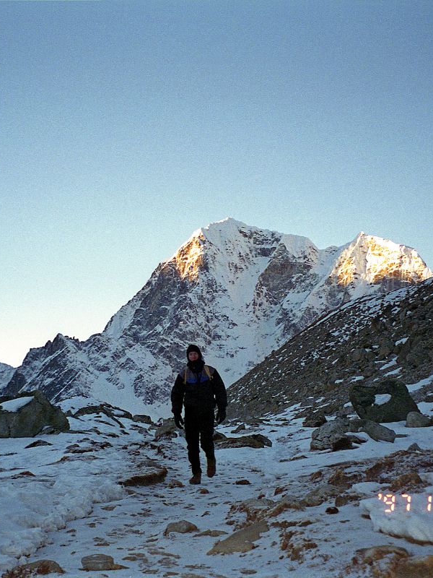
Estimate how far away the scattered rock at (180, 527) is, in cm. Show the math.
Edges: (163, 532), (198, 529)
Actual size ≈ 40.9 cm
Size in pixels = sqrt((198 - 163)^2 + (532 - 529)^2) = 35 px
Focal length ≈ 500 px
Distance = focal length * actual size / size in pixels = 500 * 40.9 / 35 = 584.3 cm
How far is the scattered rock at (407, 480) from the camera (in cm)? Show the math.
Edges: (387, 488), (426, 482)
Actual size ≈ 37.8 cm
Size in pixels = sqrt((426 - 387)^2 + (488 - 482)^2) = 39 px
Distance = focal length * actual size / size in pixels = 500 * 37.8 / 39 = 484.6 cm
